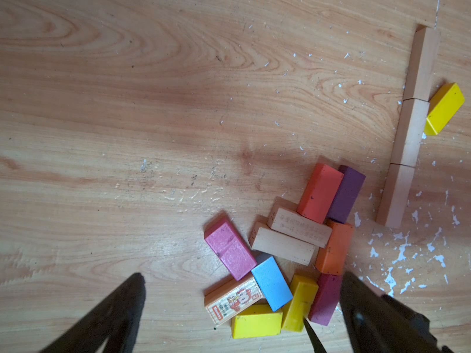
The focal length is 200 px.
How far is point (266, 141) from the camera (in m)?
0.22
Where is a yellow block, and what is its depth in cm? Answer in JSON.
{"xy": [444, 108], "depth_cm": 25.0}
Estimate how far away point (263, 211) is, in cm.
23.0
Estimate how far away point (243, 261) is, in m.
0.21
